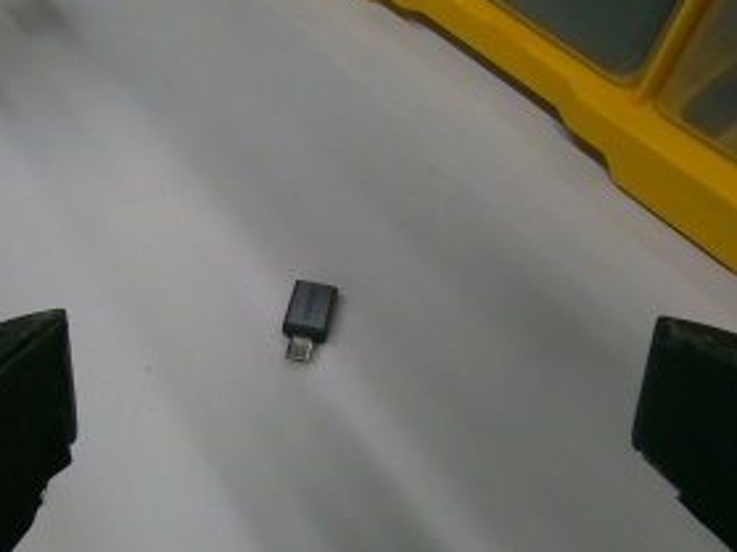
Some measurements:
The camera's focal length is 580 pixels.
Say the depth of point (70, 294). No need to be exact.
The z-distance from the camera to point (70, 294) is 20 cm.
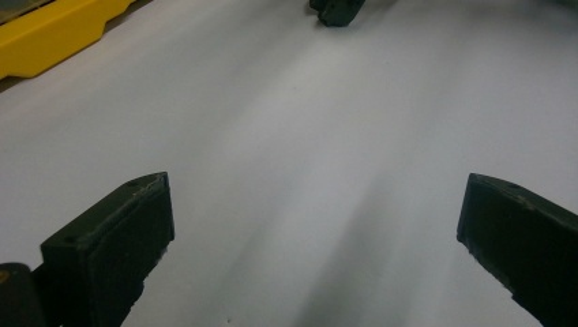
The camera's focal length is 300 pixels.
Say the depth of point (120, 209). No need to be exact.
The z-distance from the camera to point (120, 209) is 7 cm.
